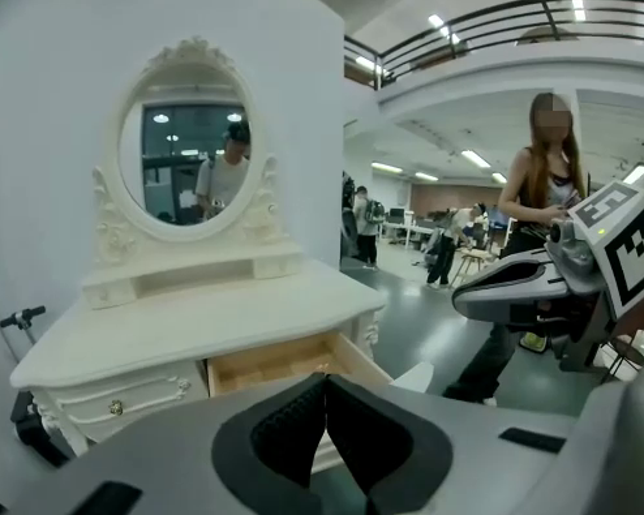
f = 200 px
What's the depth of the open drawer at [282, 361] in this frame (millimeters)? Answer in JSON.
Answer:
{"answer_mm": 445}
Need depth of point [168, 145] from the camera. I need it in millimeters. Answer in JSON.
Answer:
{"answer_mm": 511}
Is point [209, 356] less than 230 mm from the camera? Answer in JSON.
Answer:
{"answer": false}
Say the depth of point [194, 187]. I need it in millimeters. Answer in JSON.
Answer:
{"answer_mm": 588}
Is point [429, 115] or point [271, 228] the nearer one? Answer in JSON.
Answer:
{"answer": "point [271, 228]"}
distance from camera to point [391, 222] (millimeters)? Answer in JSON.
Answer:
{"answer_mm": 4947}
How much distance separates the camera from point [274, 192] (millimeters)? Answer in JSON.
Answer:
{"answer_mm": 729}
